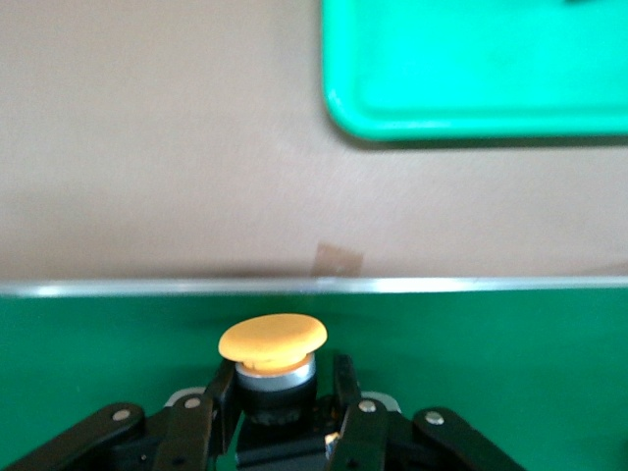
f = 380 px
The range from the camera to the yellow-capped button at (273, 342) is 0.136m.
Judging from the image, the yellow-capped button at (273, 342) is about 0.039m long.
